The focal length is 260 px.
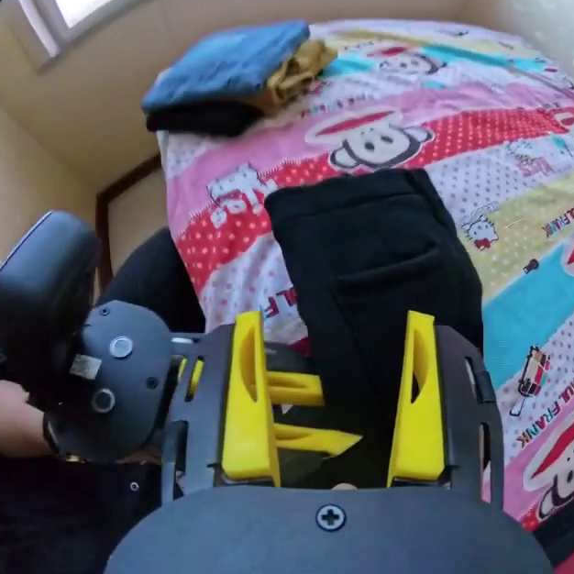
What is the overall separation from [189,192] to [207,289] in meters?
0.178

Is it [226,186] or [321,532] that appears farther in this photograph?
[226,186]

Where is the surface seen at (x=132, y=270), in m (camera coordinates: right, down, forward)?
(-0.263, -0.034, 0.400)

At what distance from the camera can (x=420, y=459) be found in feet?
0.163

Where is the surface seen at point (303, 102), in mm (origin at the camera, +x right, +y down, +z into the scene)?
(19, -378, 455)

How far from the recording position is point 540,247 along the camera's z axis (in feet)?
0.923

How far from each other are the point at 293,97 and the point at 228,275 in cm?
40.7

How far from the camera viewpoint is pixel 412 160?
0.362 m

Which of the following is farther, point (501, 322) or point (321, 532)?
point (501, 322)

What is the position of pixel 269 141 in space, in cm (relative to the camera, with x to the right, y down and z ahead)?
(-3.9, -25.4, 41.8)

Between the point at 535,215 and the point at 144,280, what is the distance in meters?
0.666

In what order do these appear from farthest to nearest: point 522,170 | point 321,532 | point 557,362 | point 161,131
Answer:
point 161,131 > point 522,170 > point 557,362 > point 321,532

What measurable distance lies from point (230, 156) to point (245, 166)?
1.70 inches

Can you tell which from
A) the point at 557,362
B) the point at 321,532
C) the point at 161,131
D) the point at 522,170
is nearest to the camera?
the point at 321,532

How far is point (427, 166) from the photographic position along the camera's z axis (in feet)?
1.156

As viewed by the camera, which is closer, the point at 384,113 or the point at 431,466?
the point at 431,466

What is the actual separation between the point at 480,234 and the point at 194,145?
0.510 meters

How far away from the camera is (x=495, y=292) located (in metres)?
0.278

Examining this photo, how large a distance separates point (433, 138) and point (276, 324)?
16.56 inches

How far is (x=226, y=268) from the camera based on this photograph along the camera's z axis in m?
0.339

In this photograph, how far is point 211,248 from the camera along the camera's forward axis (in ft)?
1.164

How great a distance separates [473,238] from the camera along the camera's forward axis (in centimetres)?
30.5

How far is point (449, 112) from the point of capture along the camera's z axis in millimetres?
396
